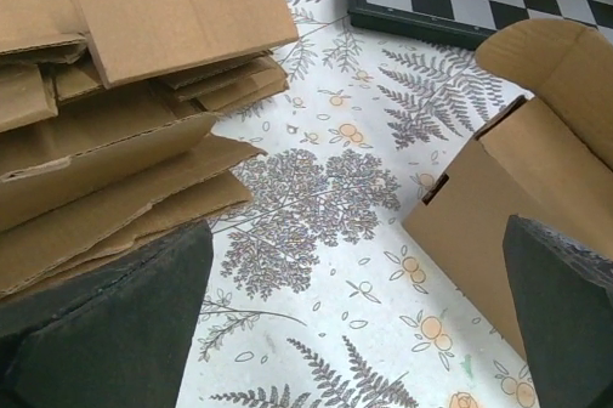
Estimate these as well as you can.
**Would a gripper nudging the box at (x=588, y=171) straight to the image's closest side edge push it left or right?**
Right

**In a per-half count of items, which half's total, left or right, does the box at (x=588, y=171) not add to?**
Left

